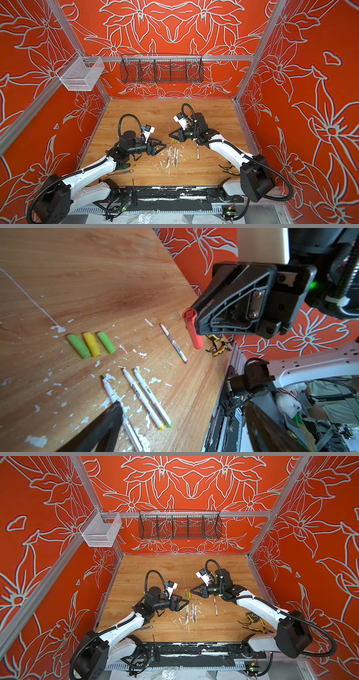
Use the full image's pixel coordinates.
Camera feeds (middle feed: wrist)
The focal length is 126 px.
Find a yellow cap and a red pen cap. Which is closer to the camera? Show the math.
Yellow cap: pixel (91, 343), depth ≈ 21.8 cm
Red pen cap: pixel (194, 332), depth ≈ 11.3 cm
Compare the depths: 11.3 < 21.8
Closer: red pen cap
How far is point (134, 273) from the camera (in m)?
0.387
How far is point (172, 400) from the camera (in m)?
0.285
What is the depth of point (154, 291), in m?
0.415
